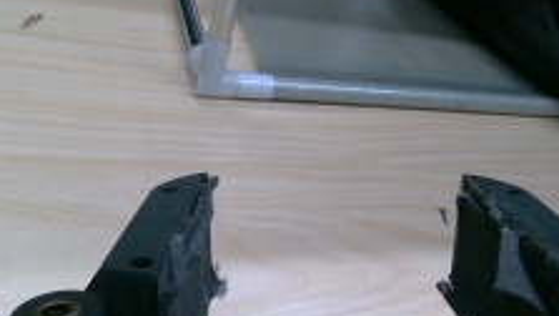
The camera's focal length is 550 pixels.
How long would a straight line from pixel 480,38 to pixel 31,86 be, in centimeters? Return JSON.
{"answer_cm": 27.6}
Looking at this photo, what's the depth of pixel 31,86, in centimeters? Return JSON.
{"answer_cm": 22.1}
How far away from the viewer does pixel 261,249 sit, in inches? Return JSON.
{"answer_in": 7.4}
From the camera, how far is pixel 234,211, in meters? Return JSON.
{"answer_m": 0.198}
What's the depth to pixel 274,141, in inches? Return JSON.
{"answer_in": 9.2}
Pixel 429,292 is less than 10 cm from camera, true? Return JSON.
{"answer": false}
